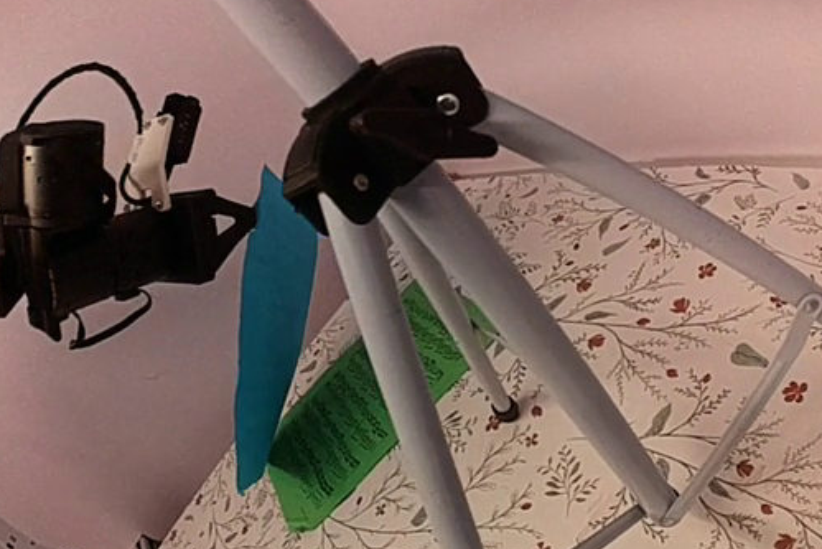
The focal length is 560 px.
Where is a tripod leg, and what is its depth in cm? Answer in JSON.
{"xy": [356, 243], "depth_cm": 13.9}
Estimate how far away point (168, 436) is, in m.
0.72
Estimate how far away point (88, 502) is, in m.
0.66
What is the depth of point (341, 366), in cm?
66.0
